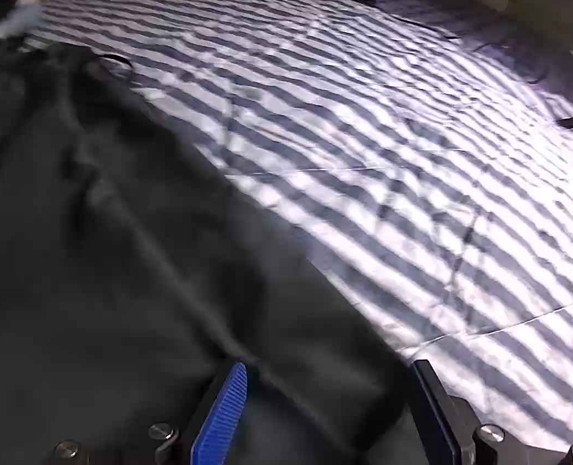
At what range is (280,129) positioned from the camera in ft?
0.612

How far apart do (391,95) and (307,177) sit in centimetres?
11.6

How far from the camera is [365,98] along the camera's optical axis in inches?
8.56

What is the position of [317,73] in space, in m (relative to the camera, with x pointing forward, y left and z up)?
(0.232, -0.020, 0.119)

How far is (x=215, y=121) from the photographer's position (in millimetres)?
188

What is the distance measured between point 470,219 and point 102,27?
1.372 ft

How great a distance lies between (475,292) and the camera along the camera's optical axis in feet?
0.446

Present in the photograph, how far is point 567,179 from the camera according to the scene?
8.12 inches

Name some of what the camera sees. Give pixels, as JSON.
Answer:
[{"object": "pants", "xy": [49, 255]}]

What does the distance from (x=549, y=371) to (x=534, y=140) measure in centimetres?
20.9

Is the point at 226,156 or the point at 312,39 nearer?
the point at 226,156

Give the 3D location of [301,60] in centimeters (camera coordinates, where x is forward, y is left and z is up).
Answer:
(24.3, -0.9, 13.6)

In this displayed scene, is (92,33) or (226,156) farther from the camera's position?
(92,33)

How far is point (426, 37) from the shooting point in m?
0.336

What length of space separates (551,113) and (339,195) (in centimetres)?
32.2

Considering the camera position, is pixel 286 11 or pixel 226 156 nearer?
pixel 226 156

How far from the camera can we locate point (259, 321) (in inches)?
4.87

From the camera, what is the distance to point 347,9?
0.358 meters
